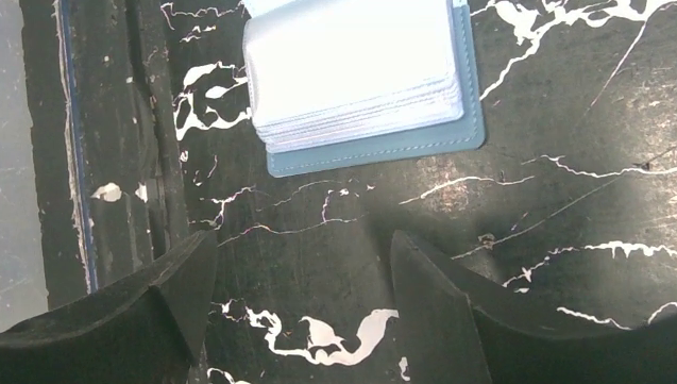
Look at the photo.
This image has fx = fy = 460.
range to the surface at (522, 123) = 180 millimeters
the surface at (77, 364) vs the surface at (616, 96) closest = the surface at (77, 364)
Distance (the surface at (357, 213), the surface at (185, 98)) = 127 millimeters
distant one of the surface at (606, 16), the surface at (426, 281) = the surface at (606, 16)
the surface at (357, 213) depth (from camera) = 213 millimeters
